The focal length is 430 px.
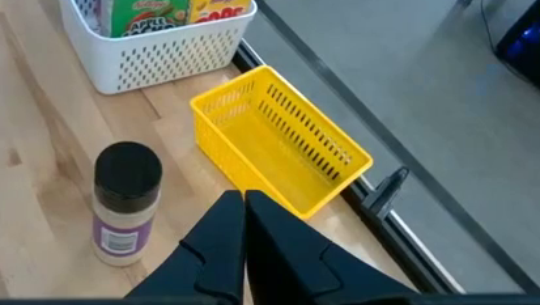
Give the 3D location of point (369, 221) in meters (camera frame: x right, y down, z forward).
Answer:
(0.095, 0.068, 0.439)

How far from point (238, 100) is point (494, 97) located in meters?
2.140

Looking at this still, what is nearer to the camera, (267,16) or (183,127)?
(183,127)

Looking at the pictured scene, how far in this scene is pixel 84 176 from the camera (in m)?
0.374

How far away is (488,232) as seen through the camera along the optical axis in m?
1.687

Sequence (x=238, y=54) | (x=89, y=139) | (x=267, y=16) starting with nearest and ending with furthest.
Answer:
1. (x=89, y=139)
2. (x=238, y=54)
3. (x=267, y=16)

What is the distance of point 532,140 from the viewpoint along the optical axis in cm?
212.1

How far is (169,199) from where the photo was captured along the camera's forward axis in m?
0.390

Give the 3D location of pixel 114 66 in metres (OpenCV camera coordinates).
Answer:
(-0.151, -0.084, 0.397)

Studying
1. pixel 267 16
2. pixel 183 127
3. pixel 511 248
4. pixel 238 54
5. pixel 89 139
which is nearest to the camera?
pixel 89 139

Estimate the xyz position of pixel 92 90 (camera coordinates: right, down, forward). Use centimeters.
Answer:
(-19.0, -6.6, 43.5)

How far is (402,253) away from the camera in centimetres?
42.1

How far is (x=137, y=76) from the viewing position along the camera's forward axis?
0.430 metres

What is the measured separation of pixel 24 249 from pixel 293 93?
287 mm

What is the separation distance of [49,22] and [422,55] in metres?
2.128

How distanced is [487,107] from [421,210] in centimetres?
83.1

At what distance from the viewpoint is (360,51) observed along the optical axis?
2.170 metres

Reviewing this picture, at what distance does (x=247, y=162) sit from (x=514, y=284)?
1524mm

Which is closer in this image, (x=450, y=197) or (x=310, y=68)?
(x=450, y=197)

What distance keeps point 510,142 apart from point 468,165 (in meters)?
0.328

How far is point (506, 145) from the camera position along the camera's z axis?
204.4 cm

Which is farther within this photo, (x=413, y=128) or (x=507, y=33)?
(x=507, y=33)

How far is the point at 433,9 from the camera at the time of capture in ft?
8.691
